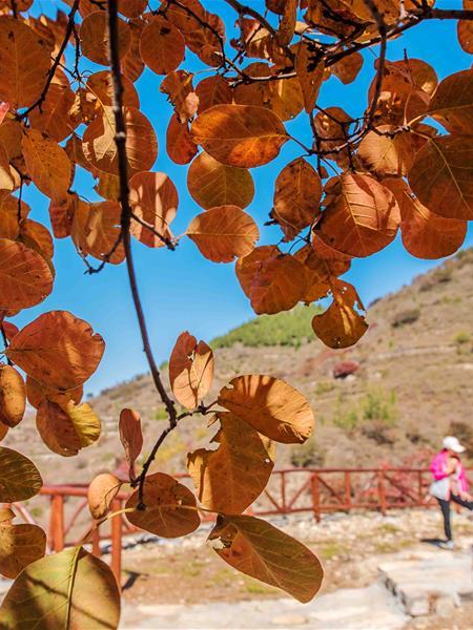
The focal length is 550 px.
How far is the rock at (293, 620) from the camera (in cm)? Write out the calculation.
Edge pixels: (273, 621), (309, 620)
Actual span ≈ 24.5 cm
Span in pixels = sqrt((309 - 273)^2 + (621 - 620)^2) = 36 px
Depth = focal length * actual span / span in pixels = 550 * 24.5 / 36 = 374.3 cm
